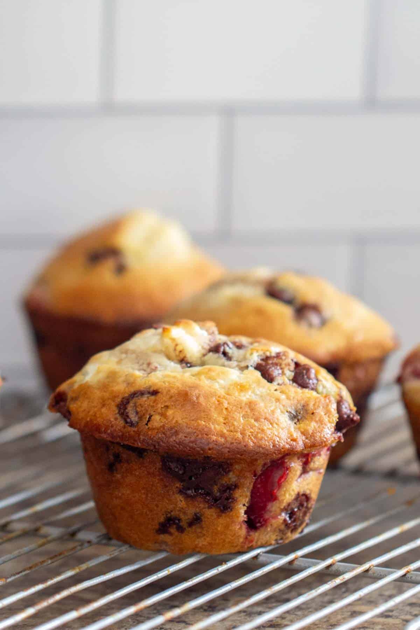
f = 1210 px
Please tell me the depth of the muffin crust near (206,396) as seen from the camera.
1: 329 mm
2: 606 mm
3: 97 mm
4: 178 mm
1
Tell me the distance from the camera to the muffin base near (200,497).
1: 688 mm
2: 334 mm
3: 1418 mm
2
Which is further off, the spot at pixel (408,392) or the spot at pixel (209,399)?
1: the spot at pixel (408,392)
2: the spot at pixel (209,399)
1
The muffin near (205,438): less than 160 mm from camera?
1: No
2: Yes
1
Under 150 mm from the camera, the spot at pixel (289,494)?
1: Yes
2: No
2
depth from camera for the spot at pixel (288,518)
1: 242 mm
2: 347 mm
2
